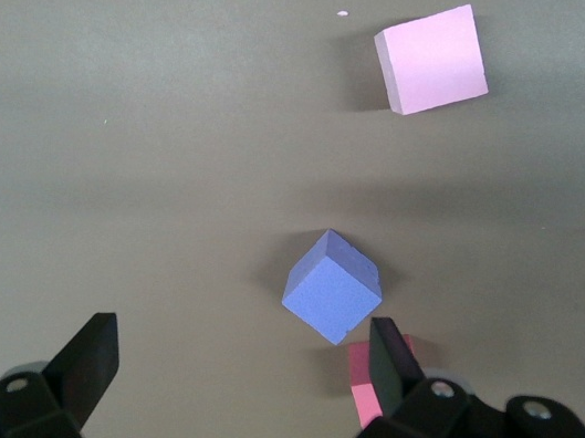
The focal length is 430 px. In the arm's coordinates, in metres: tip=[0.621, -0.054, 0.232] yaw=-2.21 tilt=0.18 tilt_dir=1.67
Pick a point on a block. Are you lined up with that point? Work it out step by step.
Block: pixel (428, 55)
Spot straight below the gripper: (293, 191)
Error right in the picture ≈ 0.100 m
Error up in the picture ≈ 0.114 m
Picture right, in the arm's axes = (cos(yaw), sin(yaw)) = (cos(-2.21), sin(-2.21)) = (-0.597, -0.803)
Picture up, in the arm's axes = (-sin(yaw), cos(yaw)) = (0.803, -0.597)
Move = error right * picture right + error up * picture up = 0.100 * (-0.597, -0.803) + 0.114 * (0.803, -0.597) = (0.032, -0.148) m
Goal = tip + move = (0.621, -0.054) + (0.032, -0.148) = (0.653, -0.202) m
Length of the move = sqrt(0.032^2 + (-0.148)^2) = 0.151 m
Lined up (within 0.02 m)? 0.151 >= 0.02, so no
